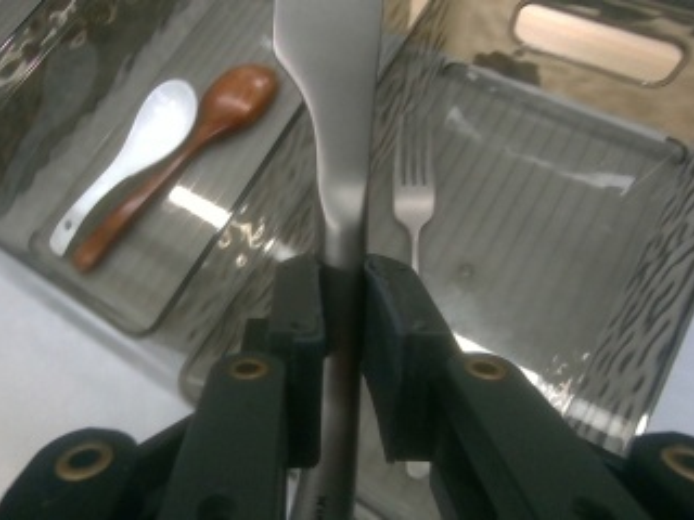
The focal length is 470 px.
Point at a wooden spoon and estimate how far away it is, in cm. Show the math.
Pixel: (237, 100)
Edge pixels: (74, 261), (267, 68)
Size in the image = sqrt((267 - 74)**2 + (261 - 68)**2) = 273 px
True size ~ 17.6 cm
Depth = focal length * true size / size in the image = 470 * 17.6 / 273 = 30.3 cm
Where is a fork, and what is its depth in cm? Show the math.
Pixel: (413, 178)
Edge pixels: (393, 193), (434, 193)
Size in the image = 434 - 393 = 41 px
True size ~ 2.4 cm
Depth = focal length * true size / size in the image = 470 * 2.4 / 41 = 27.5 cm
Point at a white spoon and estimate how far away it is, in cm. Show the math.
Pixel: (163, 124)
Edge pixels: (55, 228), (192, 91)
Size in the image = sqrt((192 - 55)**2 + (228 - 91)**2) = 194 px
True size ~ 12.2 cm
Depth = focal length * true size / size in the image = 470 * 12.2 / 194 = 29.6 cm
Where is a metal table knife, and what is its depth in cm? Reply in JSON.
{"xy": [326, 29], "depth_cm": 8.6}
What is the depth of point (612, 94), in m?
0.27
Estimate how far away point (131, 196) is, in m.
0.30
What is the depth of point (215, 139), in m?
0.31
